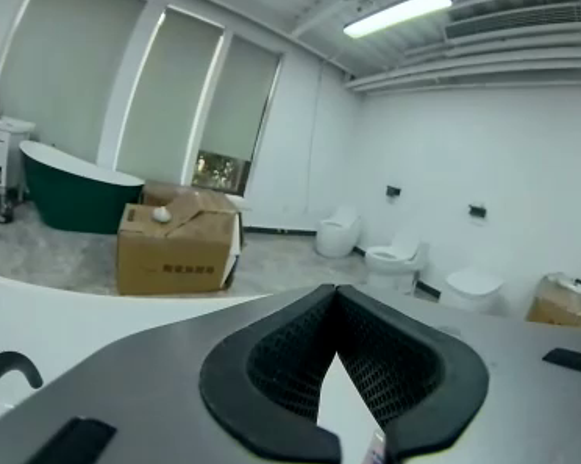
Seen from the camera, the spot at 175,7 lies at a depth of 1.9 metres.
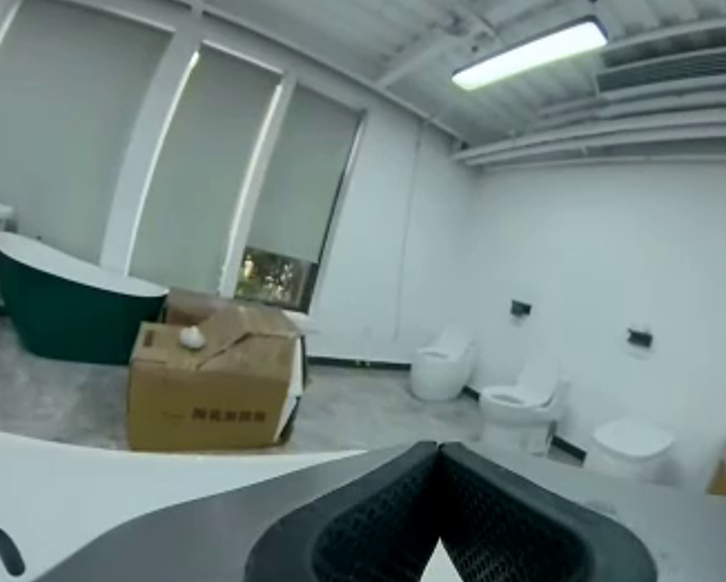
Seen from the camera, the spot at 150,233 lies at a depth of 2.6 metres.
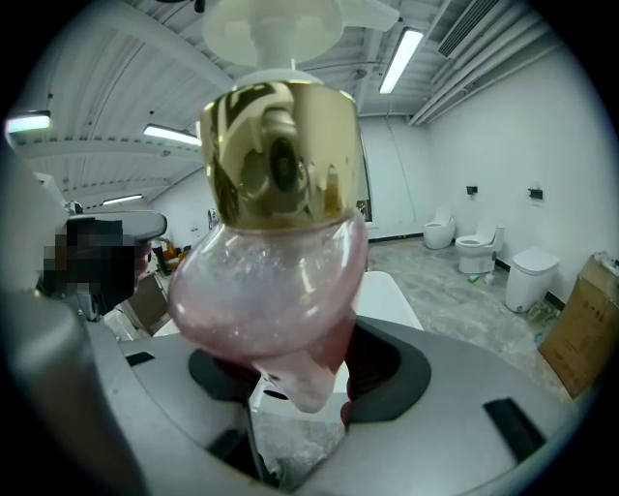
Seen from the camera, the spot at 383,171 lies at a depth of 2.6 metres.
